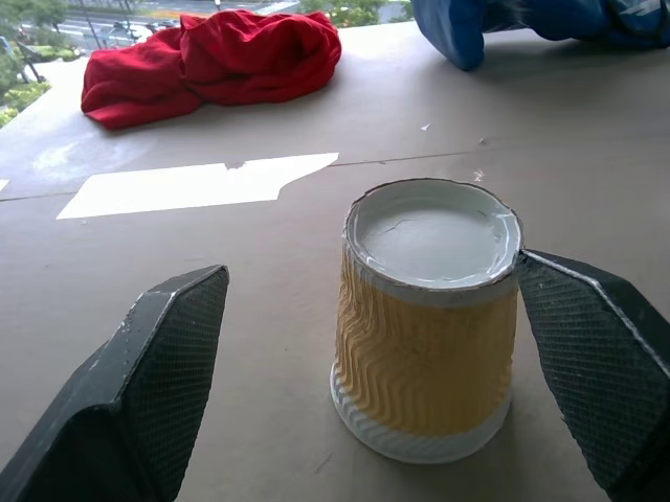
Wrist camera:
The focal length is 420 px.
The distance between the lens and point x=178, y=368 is 7.2 centimetres.
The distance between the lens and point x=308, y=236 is 24.4 centimetres.
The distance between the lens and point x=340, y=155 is 31.9 centimetres.
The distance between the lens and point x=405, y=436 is 13.2 centimetres.
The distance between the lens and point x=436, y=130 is 33.9 centimetres.
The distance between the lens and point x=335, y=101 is 40.2 centimetres.
